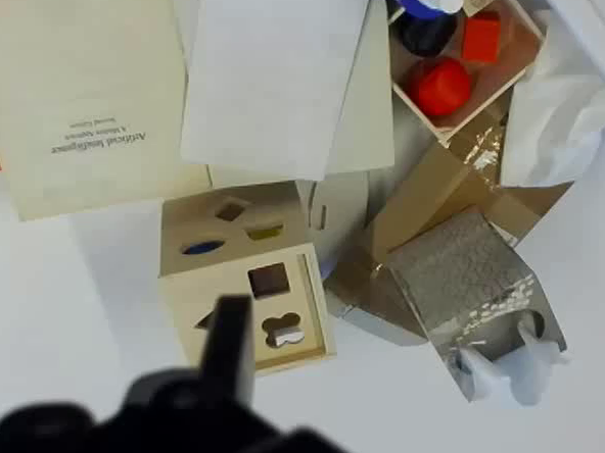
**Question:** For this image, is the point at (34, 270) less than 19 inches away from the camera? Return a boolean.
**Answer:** false

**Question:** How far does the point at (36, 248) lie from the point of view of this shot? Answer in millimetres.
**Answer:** about 781 millimetres

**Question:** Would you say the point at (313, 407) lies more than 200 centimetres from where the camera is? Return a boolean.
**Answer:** false

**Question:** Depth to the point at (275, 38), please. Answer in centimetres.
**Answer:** about 65.3 centimetres

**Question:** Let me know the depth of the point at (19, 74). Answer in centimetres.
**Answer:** about 64.8 centimetres

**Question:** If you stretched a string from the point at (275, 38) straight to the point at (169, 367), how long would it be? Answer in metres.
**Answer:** about 0.425 metres

